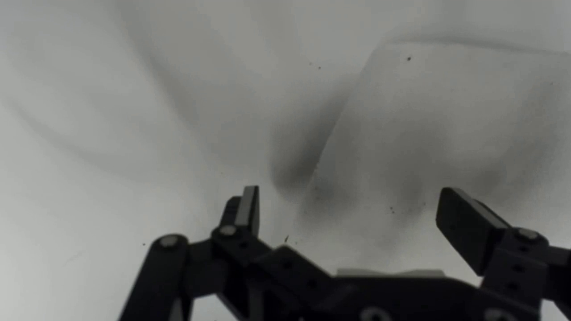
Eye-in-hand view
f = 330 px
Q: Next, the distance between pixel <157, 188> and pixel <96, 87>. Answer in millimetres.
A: 56 mm.
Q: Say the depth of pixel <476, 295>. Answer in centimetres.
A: 7.8 cm.
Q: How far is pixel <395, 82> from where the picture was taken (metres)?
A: 0.168 m.
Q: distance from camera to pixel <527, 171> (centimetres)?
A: 18.2 cm.
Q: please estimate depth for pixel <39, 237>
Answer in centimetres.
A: 17.1 cm.
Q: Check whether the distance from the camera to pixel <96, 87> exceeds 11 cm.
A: Yes.
